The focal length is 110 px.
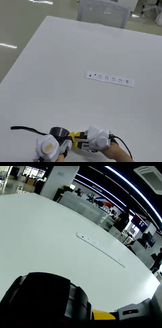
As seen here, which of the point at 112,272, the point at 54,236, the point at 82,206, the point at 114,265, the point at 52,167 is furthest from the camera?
the point at 52,167

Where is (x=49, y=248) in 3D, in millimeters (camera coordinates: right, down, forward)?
(-77, 3, 265)

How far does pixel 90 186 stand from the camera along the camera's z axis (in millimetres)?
5591

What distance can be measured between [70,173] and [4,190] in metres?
3.02

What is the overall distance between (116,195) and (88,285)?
6397 millimetres

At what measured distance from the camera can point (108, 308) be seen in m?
0.22

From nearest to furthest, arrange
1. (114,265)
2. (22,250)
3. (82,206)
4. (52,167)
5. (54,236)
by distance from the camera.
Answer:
(22,250) < (54,236) < (114,265) < (82,206) < (52,167)

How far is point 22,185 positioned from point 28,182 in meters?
0.67

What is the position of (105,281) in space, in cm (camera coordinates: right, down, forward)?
(7.3, 9.4, 29.8)

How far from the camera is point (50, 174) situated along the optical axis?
4165mm

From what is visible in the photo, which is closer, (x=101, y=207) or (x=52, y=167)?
(x=52, y=167)

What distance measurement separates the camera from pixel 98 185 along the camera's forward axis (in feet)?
17.58

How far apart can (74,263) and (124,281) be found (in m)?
0.23

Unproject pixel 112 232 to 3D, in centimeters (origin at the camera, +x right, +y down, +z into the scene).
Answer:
(91.2, -41.9, 301.3)

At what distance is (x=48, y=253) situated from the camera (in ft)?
0.81

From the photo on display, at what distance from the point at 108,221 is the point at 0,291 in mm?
3361

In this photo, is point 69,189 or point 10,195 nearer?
point 10,195

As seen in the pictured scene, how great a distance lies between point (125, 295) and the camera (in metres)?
0.31

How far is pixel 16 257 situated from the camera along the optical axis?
17.6cm

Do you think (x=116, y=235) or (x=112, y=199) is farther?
(x=112, y=199)

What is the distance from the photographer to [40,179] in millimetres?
4573

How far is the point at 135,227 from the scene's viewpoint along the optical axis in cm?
347.3

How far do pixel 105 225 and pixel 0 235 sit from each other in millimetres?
3313
